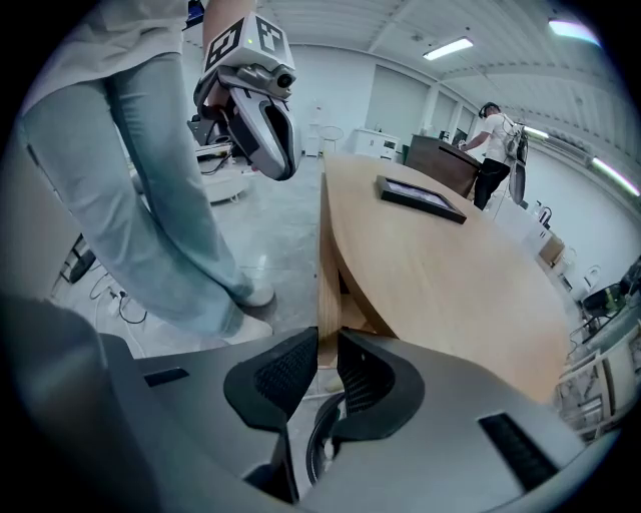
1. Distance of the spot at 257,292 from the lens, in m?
0.551 m
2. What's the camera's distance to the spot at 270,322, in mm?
490 mm
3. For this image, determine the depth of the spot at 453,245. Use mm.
145 mm
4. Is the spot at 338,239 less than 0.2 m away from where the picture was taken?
yes
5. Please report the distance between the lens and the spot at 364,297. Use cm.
8.9 cm
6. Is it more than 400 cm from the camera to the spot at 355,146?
no
